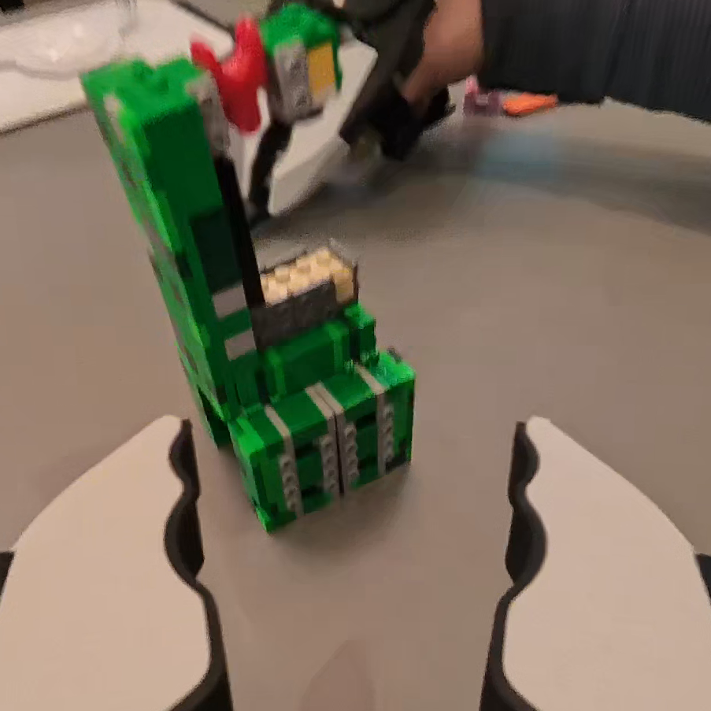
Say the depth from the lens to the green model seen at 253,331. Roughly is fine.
0.20 m
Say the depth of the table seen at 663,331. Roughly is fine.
0.31 m
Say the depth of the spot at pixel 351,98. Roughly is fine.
0.34 m
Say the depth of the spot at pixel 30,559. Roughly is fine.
0.08 m
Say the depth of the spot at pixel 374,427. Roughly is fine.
0.23 m
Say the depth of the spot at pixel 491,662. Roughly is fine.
0.07 m
